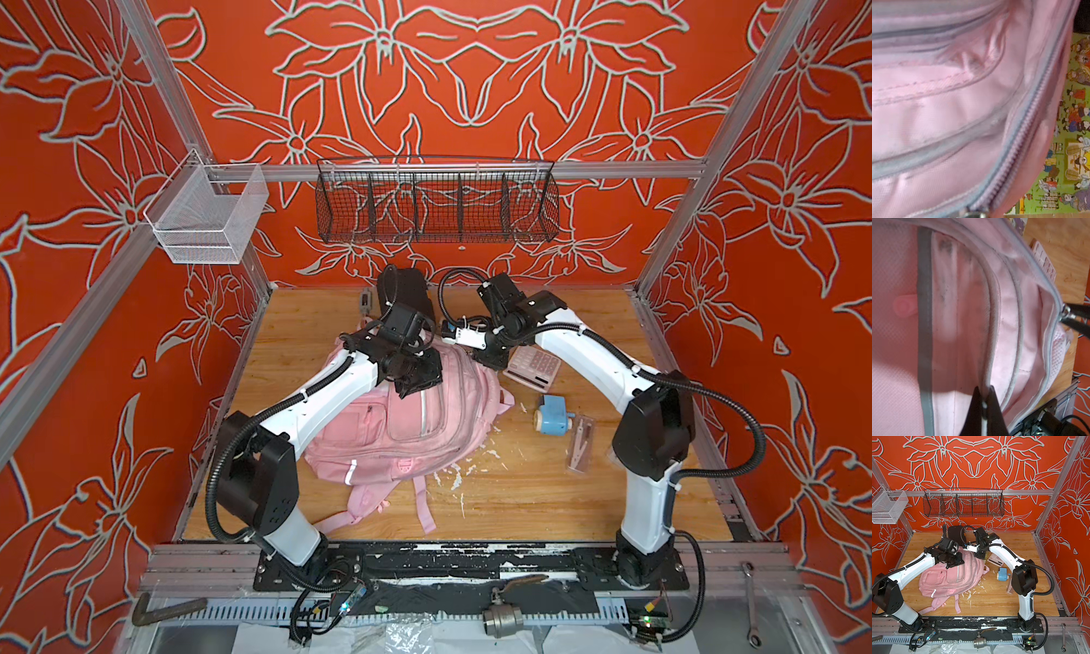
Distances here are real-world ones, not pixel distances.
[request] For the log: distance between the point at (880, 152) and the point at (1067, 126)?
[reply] 228 mm
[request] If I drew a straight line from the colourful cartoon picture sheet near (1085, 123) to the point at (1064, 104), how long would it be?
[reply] 35 mm
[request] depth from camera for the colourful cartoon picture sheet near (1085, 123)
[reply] 280 mm
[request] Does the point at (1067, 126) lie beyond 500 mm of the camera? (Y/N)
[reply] N
